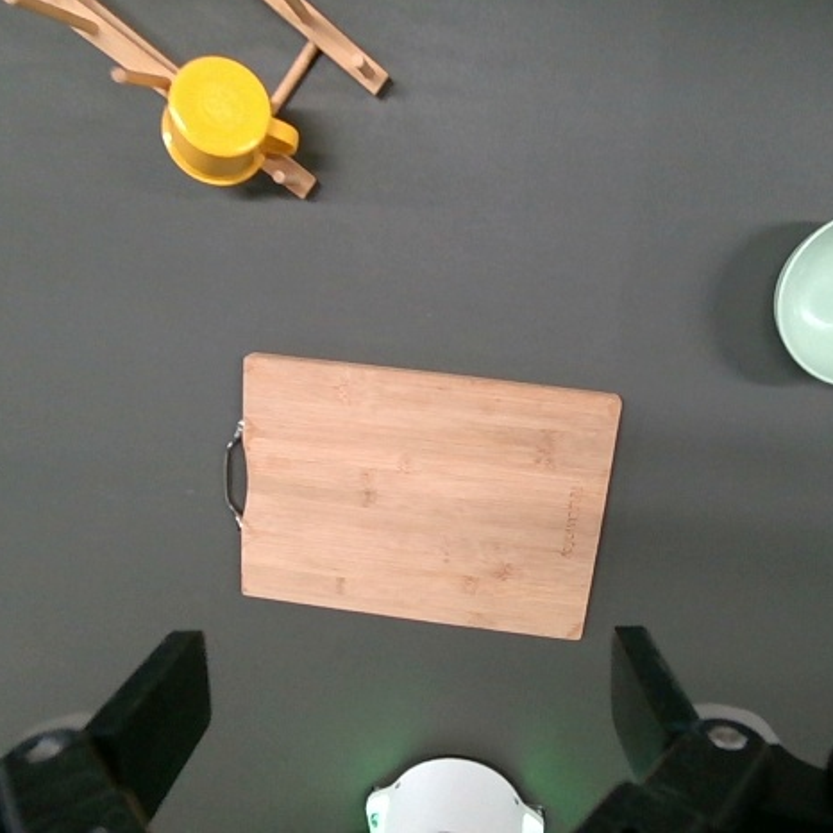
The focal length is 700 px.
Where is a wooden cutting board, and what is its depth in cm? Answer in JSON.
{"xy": [417, 494], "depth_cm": 62.7}
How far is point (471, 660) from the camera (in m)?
0.68
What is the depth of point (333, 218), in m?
0.58
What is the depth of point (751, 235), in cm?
56.1
